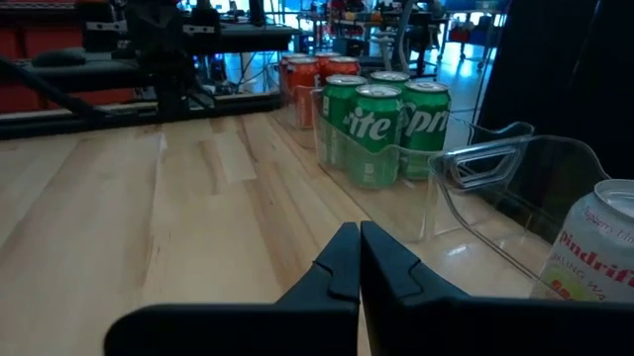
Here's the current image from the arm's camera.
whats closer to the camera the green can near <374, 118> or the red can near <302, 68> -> the green can
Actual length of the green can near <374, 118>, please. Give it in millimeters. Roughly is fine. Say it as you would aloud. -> one hundred twenty-eight millimetres
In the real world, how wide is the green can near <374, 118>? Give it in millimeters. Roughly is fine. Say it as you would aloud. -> sixty-one millimetres
